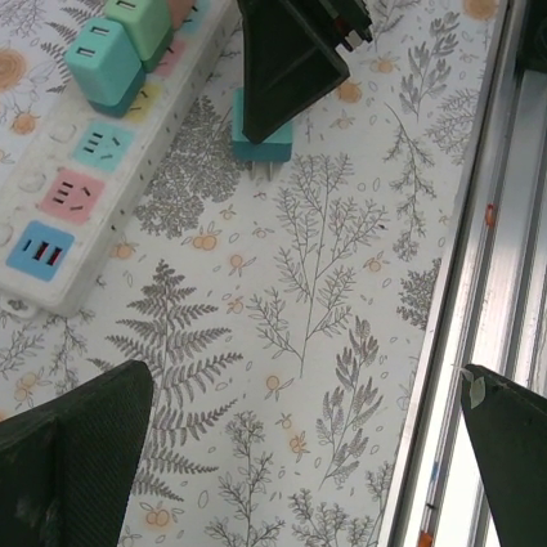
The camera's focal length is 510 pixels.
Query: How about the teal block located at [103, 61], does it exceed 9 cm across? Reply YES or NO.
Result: NO
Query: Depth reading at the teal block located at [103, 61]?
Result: Approximately 31.1 cm.
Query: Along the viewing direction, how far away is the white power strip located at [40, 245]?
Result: I'd say 32.4 cm.
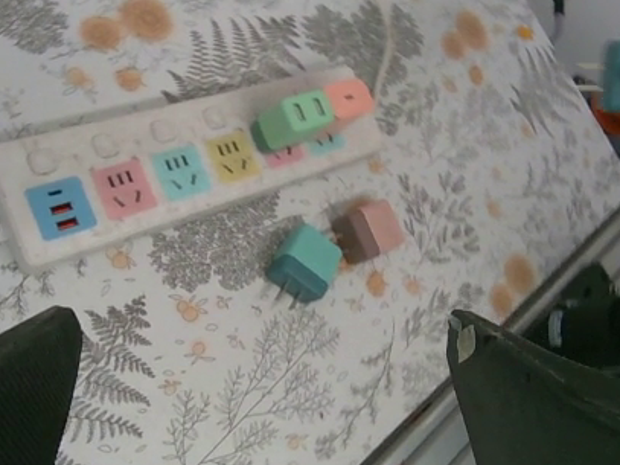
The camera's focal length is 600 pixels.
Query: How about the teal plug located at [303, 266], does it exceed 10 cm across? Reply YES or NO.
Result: NO
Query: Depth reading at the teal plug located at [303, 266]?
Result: Approximately 43.2 cm.
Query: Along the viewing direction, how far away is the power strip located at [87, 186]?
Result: I'd say 37.2 cm.
